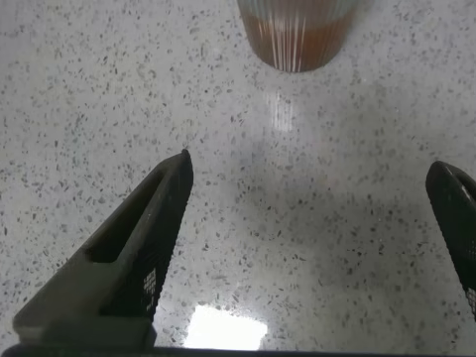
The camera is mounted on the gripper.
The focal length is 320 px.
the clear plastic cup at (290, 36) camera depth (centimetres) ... 18
